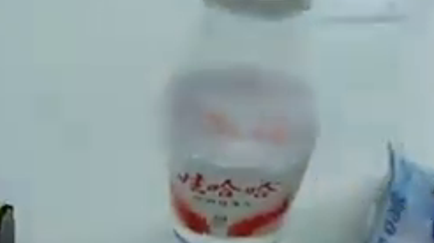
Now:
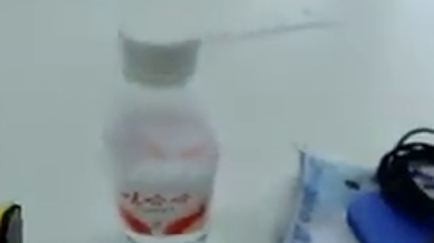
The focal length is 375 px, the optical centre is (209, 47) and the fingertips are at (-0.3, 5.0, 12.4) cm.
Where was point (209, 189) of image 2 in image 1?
[296, 181]
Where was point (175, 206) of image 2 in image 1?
[250, 200]
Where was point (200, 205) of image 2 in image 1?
[282, 201]
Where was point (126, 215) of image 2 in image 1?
[179, 207]
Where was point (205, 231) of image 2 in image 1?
[278, 236]
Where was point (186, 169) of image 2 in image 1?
[266, 153]
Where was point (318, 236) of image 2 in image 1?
out of view
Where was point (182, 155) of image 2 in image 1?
[261, 135]
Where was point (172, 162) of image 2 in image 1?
[247, 142]
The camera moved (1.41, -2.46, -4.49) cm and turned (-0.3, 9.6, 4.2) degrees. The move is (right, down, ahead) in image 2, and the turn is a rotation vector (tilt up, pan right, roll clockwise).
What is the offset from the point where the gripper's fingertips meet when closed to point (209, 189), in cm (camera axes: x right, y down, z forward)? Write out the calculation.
Same point in image 1: (296, 181)
Lens distortion: too large to triangulate
Depth ≈ 17.7 cm
Right of the camera ≈ 0.0 cm
Down from the camera ≈ 7.1 cm
From the fingertips = (right, down, depth) - fingertips = (0.0, 7.1, 17.7) - (-0.3, 5.0, 12.4) = (0.3, 2.1, 5.3) cm
Between the fingers? no
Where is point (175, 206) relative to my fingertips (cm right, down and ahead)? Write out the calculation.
Same point in image 1: (250, 200)
Lens distortion: too large to triangulate
Depth ≈ 17.0 cm
Right of the camera ≈ -1.7 cm
Down from the camera ≈ 7.7 cm
From the fingertips = (right, down, depth) - fingertips = (-1.7, 7.7, 17.0) - (-0.3, 5.0, 12.4) = (-1.4, 2.7, 4.6) cm
Between the fingers? no
